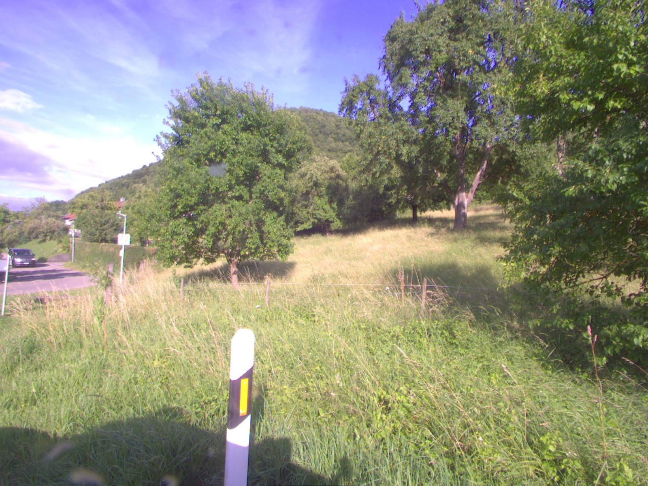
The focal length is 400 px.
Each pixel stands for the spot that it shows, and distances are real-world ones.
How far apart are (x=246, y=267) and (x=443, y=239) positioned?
11.7 metres

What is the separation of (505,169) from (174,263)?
24.1 metres

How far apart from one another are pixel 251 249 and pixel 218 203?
1965mm

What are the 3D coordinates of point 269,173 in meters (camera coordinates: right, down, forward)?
(-1.96, -2.36, 14.12)

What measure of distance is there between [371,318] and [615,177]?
14.1ft

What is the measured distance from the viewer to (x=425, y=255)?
1800cm

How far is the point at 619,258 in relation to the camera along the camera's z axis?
5095mm

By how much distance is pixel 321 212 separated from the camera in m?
35.3

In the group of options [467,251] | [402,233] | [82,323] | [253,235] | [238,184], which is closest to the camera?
[82,323]

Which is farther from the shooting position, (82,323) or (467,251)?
(467,251)

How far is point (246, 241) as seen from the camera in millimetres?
13317

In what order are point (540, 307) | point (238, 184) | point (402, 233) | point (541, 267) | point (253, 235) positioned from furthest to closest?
point (402, 233)
point (238, 184)
point (253, 235)
point (540, 307)
point (541, 267)

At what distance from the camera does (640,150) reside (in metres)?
3.63

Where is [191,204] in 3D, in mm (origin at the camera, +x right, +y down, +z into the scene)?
(-4157, -1161, 12405)

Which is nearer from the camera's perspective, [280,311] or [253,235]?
[280,311]

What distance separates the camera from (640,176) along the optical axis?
3568mm

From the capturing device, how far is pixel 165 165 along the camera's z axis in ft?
44.7

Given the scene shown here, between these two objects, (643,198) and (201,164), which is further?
(201,164)

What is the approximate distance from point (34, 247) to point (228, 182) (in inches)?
2485

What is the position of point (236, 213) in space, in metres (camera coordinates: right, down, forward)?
(-2.92, -0.94, 13.16)

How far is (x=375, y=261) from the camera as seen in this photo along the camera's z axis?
63.8 ft

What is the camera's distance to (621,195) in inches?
151

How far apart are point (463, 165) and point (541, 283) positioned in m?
23.2
